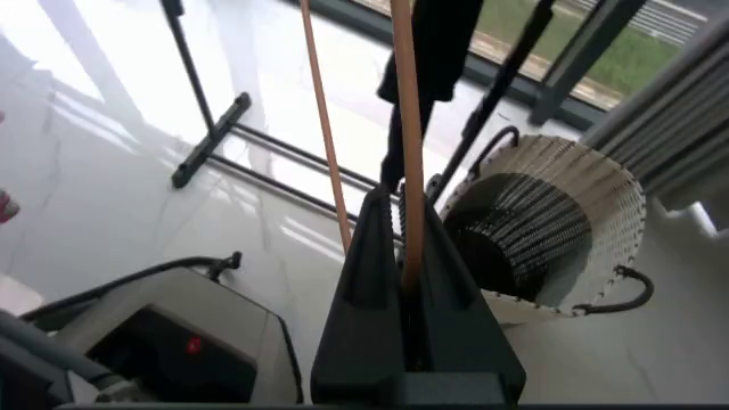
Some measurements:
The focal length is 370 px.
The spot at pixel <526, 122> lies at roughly 1.525 m from the camera.
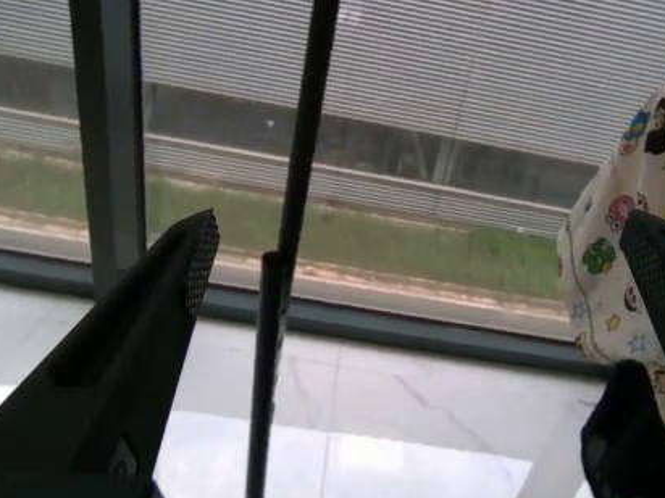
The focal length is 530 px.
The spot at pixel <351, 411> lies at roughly 1.160 m from the camera.
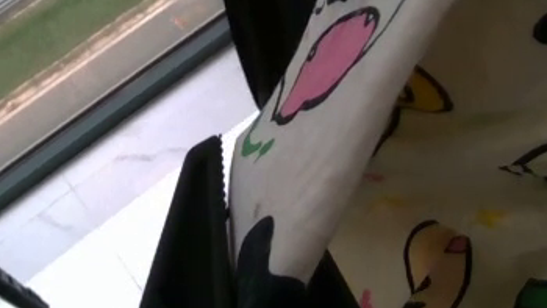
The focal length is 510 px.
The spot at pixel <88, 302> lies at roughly 1.051 m from the camera.
